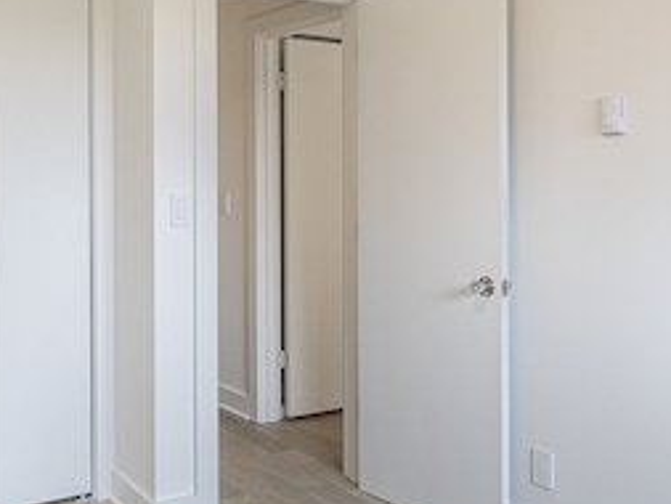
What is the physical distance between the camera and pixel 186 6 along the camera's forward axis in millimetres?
2754

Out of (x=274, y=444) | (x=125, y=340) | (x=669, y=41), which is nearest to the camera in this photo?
(x=669, y=41)

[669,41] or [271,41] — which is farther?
[271,41]

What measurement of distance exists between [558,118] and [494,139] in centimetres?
20

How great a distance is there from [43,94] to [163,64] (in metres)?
0.49

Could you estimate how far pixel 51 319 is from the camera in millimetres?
2878

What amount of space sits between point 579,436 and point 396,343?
2.41 feet

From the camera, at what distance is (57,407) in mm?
2907

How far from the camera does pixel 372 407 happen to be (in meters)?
3.27

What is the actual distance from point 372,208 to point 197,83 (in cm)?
86

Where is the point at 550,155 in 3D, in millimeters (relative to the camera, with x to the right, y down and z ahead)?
(682, -318, 2748)

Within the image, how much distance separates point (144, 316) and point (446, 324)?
1083mm

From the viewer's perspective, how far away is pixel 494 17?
108 inches

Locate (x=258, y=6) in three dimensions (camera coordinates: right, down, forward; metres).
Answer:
(-0.42, -1.27, 4.12)

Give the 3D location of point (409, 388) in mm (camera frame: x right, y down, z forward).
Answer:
(261, 518, 3087)

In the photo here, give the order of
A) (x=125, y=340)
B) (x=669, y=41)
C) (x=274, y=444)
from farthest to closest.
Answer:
(x=274, y=444) → (x=125, y=340) → (x=669, y=41)

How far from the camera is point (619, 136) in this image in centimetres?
256

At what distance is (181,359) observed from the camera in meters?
2.80

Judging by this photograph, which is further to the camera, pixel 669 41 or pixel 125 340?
pixel 125 340

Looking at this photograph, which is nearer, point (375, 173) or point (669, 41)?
point (669, 41)

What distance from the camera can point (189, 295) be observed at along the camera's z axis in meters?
2.81

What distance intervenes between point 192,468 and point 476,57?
175cm

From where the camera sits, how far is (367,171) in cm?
322
